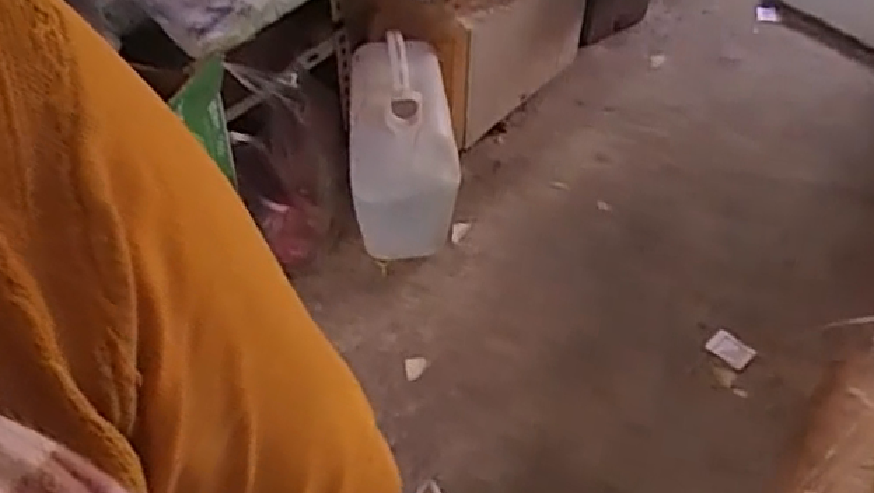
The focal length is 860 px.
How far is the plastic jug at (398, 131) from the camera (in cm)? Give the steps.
Edges: (397, 30), (397, 260)
True size: about 30.4 cm
Size in pixels = 260 - 30 = 230 px
Depth = focal length * true size / size in pixels = 860 * 30.4 / 230 = 113.7 cm
